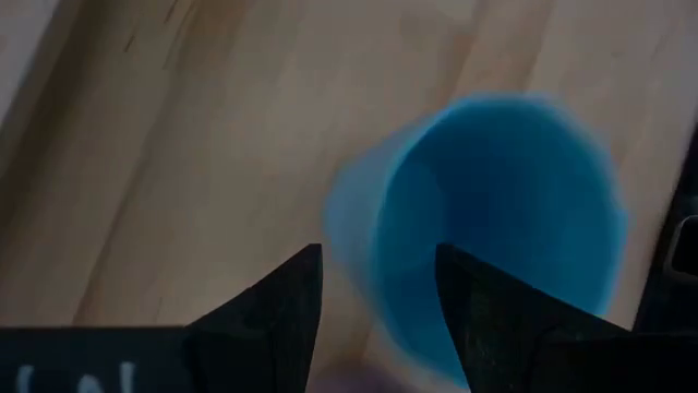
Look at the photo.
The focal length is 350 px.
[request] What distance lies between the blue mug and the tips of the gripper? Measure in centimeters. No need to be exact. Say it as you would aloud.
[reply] Seven centimetres
